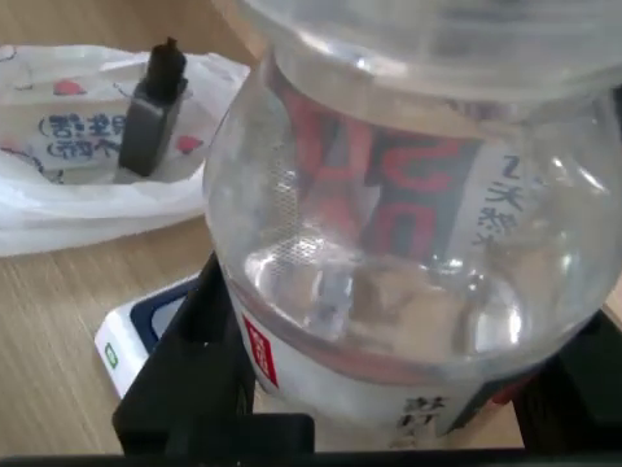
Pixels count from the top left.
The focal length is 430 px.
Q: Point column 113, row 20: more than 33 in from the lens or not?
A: Nope
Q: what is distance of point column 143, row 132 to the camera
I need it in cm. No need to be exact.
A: 41 cm
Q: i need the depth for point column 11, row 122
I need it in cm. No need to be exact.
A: 41 cm
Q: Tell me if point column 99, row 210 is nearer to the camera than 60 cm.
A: Yep
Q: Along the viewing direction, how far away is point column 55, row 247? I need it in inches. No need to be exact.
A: 14 in
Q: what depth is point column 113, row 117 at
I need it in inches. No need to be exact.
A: 19 in
